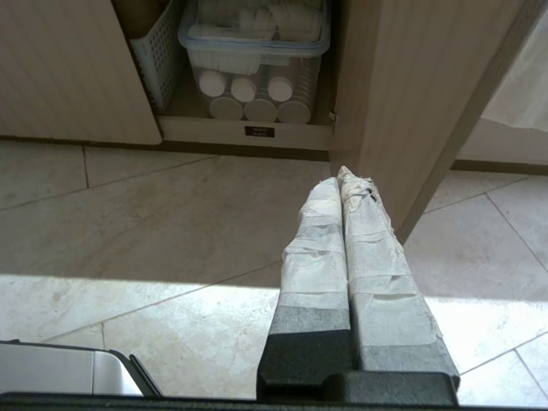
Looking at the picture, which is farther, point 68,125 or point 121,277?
point 68,125

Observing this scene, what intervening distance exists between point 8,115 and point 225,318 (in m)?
0.685

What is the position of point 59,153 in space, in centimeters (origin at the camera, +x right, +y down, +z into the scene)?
(-54.5, -13.4, 99.3)

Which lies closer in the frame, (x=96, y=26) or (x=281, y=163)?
(x=96, y=26)

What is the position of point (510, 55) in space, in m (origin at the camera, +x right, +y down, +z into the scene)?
(0.150, -0.096, 0.218)

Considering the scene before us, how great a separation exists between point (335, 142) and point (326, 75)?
0.229 metres

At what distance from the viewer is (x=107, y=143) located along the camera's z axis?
100.9cm

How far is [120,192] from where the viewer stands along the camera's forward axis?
92.2cm

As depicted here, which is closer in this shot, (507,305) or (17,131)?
(507,305)

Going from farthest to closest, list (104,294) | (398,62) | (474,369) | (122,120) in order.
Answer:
1. (122,120)
2. (104,294)
3. (474,369)
4. (398,62)

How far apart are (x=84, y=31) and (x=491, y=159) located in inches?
37.38

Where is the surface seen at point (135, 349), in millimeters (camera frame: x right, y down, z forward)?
(-257, 268, 710)

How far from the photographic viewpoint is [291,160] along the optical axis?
979mm

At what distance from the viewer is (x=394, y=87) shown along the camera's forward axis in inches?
15.85

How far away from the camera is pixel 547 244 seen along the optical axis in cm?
82.3

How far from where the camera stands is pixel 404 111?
0.377 metres

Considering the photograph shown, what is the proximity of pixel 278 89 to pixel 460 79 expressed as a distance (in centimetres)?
61.3

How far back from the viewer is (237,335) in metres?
0.719

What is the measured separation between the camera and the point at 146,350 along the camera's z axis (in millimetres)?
710

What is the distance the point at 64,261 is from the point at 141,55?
0.466 metres

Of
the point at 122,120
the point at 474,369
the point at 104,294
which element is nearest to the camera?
the point at 474,369

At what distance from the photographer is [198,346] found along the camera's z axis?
27.98 inches

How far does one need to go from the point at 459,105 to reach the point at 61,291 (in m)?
0.806
